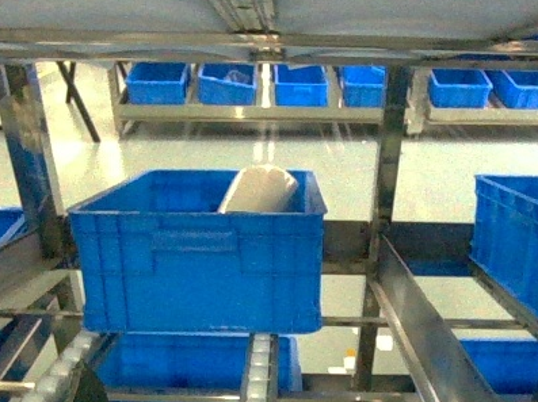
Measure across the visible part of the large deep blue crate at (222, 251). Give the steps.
Real size ~ 30.2 cm
Edge pixels: (79, 251), (321, 251)
Apparent size = 321 - 79 = 242 px
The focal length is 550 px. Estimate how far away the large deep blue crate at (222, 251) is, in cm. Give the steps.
Depth = focal length * real size / apparent size = 550 * 30.2 / 242 = 68.6 cm
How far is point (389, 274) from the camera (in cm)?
97.3
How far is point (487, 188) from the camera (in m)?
1.002
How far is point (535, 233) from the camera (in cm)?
80.3
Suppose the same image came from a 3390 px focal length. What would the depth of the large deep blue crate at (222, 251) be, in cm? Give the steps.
Depth = focal length * real size / apparent size = 3390 * 30.2 / 242 = 423.0 cm
